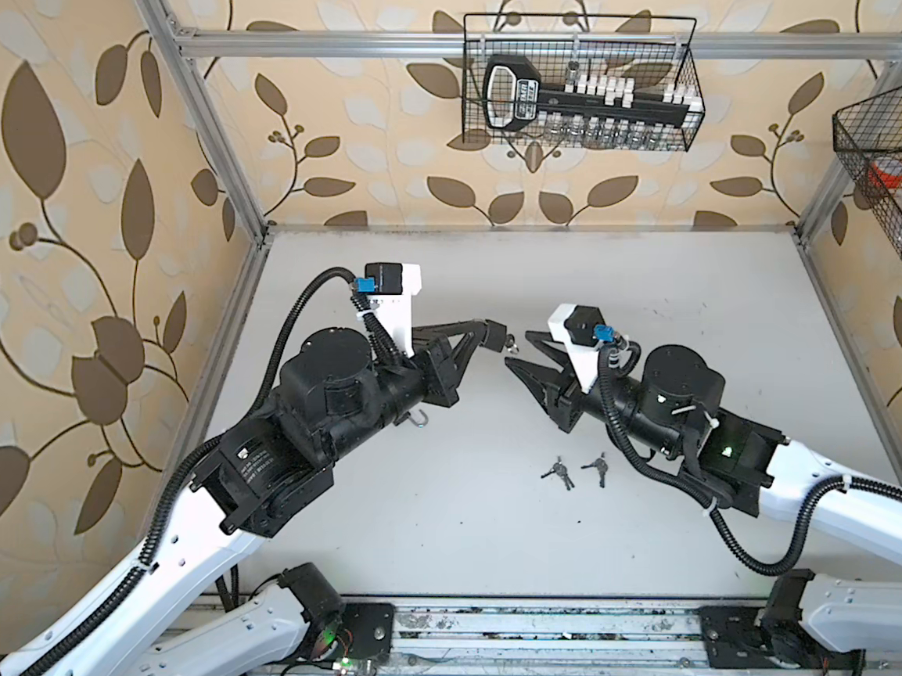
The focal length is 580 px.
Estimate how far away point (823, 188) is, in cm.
116.9
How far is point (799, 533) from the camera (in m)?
0.486
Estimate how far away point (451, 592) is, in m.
0.793
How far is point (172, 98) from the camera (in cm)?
97.8
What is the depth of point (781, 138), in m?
1.094
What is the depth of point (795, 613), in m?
0.637
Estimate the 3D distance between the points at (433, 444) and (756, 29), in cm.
85.0
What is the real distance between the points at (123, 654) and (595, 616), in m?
0.571
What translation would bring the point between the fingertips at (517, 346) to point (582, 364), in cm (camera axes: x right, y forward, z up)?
6.6, -6.3, -1.3
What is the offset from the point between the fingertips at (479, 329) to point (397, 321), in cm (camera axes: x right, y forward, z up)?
-7.7, -8.0, 1.3
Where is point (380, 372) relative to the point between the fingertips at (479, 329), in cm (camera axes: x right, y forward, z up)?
-8.6, -11.3, -3.1
